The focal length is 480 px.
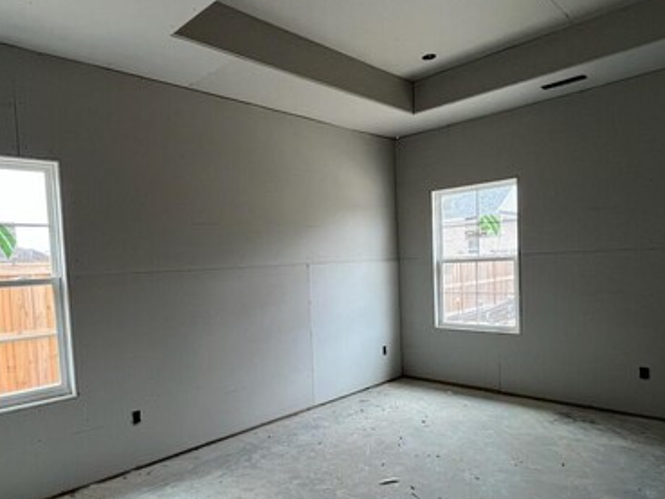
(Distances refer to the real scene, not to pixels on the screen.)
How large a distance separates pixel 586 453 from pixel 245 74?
11.9 feet

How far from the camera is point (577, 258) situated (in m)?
4.60

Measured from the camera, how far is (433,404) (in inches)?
182

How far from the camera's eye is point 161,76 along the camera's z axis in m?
3.44

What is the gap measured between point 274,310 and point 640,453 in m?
2.89

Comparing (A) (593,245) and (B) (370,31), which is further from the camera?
(A) (593,245)

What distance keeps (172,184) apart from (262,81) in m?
1.03

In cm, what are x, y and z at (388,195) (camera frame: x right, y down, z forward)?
(59, -59, 567)

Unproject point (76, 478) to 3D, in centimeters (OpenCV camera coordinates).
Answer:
(-167, 149, 281)

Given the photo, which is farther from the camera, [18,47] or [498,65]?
[498,65]

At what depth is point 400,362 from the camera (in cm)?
573

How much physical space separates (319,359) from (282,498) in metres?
1.96

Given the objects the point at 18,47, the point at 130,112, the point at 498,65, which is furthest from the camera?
the point at 498,65

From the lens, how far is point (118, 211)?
3.18 meters

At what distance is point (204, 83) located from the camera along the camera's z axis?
365 cm

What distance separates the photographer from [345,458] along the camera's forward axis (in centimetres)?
335

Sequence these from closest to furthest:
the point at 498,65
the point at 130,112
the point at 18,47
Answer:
the point at 18,47 → the point at 130,112 → the point at 498,65

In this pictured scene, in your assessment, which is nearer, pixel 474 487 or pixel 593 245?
pixel 474 487

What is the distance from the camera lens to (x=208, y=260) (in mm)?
3721

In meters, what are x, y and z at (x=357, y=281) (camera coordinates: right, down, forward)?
(0.24, 0.37, 5.19)

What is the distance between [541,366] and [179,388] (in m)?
3.42

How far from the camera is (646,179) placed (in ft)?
14.1

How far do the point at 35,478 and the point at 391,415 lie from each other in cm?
289
